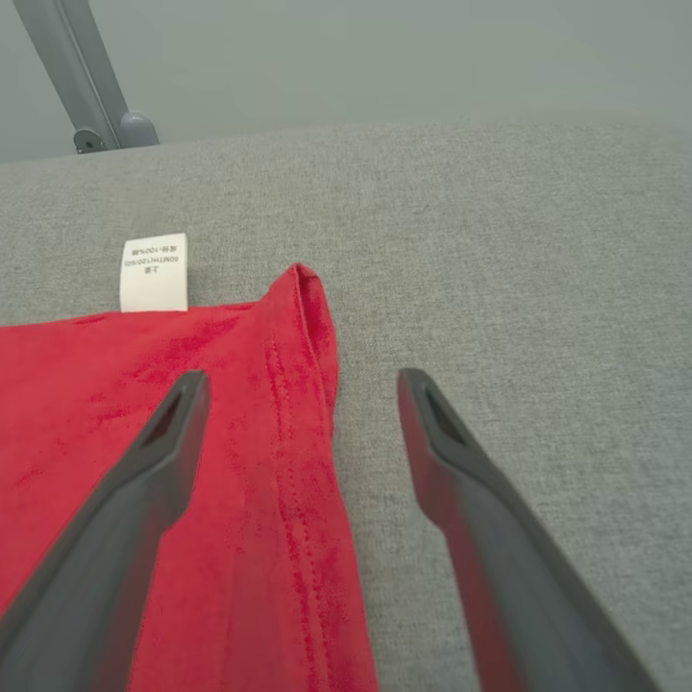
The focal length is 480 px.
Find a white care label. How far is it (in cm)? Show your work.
Pixel: (154, 272)
Edges: (153, 237), (154, 311)
Span in pixels = sqrt((154 - 153)^2 + (311 - 237)^2) = 74 px
Actual span: about 3.1 cm
Distance = focal length * actual span / span in pixels = 480 * 3.1 / 74 = 20.1 cm
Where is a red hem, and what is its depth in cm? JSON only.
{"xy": [296, 461], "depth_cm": 13.9}
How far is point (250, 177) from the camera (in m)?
0.26
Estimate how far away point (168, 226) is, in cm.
23.7
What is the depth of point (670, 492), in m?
0.14
